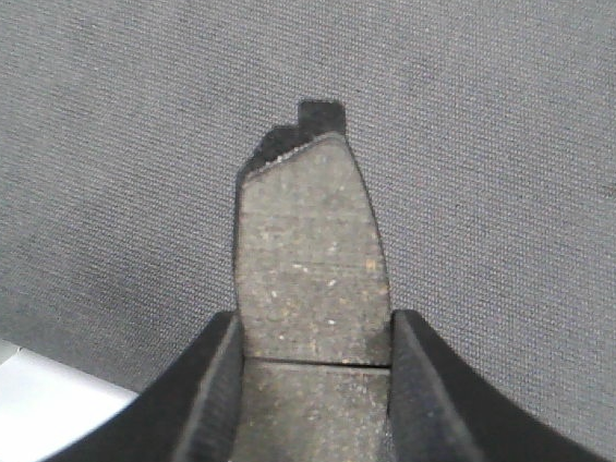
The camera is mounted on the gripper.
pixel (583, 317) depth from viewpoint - 238 mm
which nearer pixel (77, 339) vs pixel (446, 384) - pixel (446, 384)
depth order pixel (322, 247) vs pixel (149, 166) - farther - pixel (149, 166)
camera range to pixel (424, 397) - 90 mm
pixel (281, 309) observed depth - 111 mm
